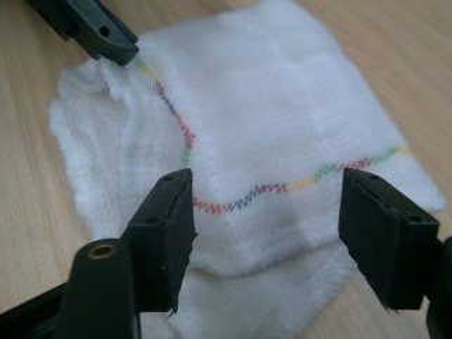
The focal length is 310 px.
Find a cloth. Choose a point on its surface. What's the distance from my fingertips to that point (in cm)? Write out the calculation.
Where the fingertips would meet: at (265, 187), depth ≈ 11.2 cm
Cloth: at (240, 102), depth ≈ 14.0 cm
Ahead = object depth - fingertip depth = 14.0 - 11.2 = 2.8 cm
Right of the fingertips ≈ -0.9 cm
Down from the fingertips ≈ -3.7 cm
Straight-line distance = √(ahead² + right² + down²) = √(2.8² + (-0.9)² + (-3.7)²) = 4.7 cm
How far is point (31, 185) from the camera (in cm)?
14.0
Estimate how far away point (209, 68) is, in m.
0.144
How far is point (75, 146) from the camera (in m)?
0.144
